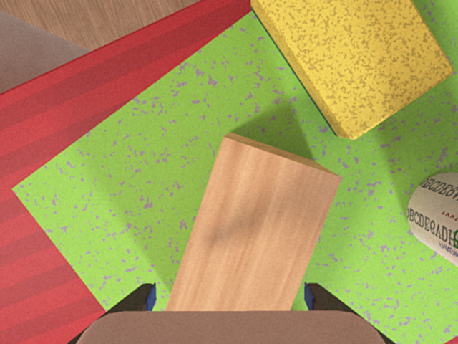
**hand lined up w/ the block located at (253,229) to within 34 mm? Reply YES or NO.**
YES

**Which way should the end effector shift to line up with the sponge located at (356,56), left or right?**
right

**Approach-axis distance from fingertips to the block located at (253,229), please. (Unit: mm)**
31

